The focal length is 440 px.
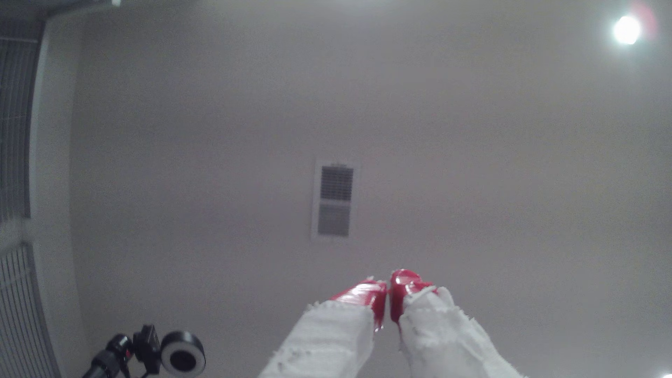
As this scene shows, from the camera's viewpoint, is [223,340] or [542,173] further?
[223,340]

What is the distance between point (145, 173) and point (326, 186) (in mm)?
469

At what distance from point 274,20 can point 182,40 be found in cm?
24.4

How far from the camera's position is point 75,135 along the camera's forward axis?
986 mm

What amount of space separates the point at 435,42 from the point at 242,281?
27.63 inches

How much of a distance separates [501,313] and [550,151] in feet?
1.287

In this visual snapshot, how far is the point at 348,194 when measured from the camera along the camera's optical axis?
0.929 meters

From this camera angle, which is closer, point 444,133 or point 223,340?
point 444,133

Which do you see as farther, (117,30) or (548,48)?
(117,30)

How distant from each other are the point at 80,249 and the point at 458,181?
1062 mm

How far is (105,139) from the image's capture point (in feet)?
3.202

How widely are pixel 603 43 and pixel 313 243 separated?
861 millimetres

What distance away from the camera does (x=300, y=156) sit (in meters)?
0.931

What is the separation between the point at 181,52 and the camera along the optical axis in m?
0.923

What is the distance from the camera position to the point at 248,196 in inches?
37.55

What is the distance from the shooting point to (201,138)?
947mm

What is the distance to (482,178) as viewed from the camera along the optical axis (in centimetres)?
89.8

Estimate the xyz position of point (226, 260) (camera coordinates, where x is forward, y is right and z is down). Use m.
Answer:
(0.979, -0.299, 0.150)

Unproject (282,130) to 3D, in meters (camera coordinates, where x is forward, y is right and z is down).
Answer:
(0.927, -0.155, -0.147)

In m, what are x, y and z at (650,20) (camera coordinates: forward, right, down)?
(0.784, 0.815, -0.488)

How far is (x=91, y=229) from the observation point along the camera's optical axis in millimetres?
1016
